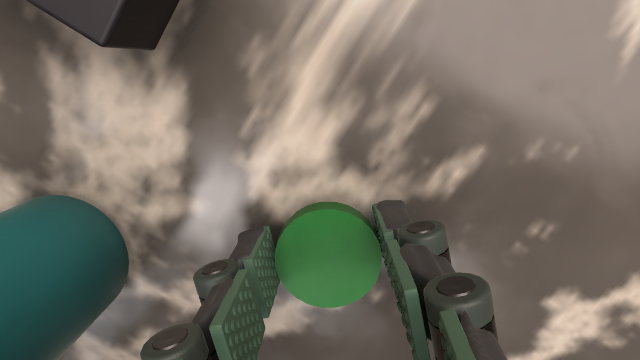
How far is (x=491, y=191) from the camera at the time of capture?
0.593 feet

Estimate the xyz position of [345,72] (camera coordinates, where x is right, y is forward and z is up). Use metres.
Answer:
(0.010, 0.170, 0.042)

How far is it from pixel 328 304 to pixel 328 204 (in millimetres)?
43

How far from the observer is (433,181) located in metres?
0.18

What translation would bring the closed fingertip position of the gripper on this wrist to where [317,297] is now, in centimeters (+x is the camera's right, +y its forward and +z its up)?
(-0.3, 1.7, -1.8)

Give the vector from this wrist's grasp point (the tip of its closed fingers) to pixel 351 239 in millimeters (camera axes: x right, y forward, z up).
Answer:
(11, 10, 7)

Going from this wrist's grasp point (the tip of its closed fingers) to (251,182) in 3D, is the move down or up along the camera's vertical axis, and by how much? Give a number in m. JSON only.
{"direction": "up", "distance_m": 0.030}

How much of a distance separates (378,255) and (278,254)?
0.04 metres

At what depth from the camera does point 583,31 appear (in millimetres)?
164

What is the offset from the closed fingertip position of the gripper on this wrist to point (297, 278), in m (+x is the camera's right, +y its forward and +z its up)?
(-0.011, 0.015, -0.010)

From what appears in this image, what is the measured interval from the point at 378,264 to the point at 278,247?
41 mm

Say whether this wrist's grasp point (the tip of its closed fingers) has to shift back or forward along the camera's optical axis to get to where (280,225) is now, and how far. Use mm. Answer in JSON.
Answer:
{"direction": "forward", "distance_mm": 20}

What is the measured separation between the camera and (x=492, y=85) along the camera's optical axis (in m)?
0.17

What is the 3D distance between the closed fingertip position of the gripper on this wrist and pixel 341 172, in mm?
37

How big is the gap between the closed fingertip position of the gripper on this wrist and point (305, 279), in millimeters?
20

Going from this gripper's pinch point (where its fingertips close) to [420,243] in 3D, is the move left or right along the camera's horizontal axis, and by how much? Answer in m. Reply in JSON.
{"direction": "right", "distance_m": 0.030}

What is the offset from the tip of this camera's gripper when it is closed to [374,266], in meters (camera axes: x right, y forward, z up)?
(0.020, 0.013, -0.004)

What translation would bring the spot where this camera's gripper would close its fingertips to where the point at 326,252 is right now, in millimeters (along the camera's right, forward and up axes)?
(1, 12, 2)

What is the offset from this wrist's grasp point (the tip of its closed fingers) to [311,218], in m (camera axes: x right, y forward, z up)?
(-0.005, 0.008, 0.016)

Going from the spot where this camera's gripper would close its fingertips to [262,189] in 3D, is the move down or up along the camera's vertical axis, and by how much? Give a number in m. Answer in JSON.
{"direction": "up", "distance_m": 0.027}
